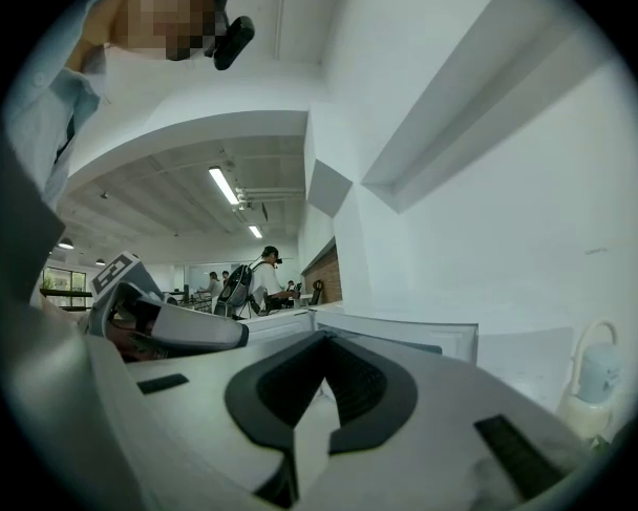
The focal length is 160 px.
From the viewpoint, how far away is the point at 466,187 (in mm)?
307

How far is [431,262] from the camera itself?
18.21 inches

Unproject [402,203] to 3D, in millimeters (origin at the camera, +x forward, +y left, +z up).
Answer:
(580, -339, 214)

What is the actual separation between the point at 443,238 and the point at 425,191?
6.92 inches

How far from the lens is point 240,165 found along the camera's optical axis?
2.357m

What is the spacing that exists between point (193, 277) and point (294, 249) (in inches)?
130.31

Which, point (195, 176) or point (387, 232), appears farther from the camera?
point (195, 176)

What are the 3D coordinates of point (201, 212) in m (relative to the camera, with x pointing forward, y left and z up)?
(3.646, 3.142, 1.136)

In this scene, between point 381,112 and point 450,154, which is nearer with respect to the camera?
point 450,154

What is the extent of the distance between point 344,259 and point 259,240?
4.373 metres

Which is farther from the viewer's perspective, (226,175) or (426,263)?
(226,175)

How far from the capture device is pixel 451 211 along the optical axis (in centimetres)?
36.8

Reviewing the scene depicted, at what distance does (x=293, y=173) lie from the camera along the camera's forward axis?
266.3cm

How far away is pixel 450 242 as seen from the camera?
0.385 meters

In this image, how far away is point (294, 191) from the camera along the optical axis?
278.3 centimetres

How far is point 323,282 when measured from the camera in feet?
7.523

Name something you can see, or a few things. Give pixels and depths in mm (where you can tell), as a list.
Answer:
- bottle [592, 386]
- microwave [408, 334]: 182 mm
- person [263, 271]

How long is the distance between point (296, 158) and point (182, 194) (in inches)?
105.95
